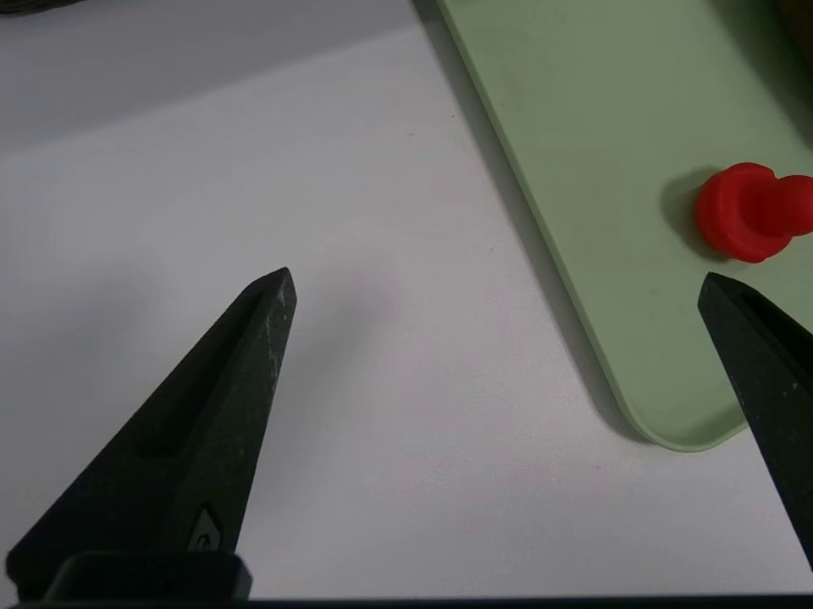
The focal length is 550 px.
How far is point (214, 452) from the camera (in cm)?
7.8
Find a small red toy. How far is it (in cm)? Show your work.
Position in the image: (759, 210)
Opposite edges: (749, 261), (772, 171)
Size in the image = √((772 − 749)² + (261 − 171)²) = 93 px
Real size ≈ 4.2 cm
Depth = focal length × real size / size in the image = 550 × 4.2 / 93 = 24.8 cm
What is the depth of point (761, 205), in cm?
23.8
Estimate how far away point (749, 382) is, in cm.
10.2
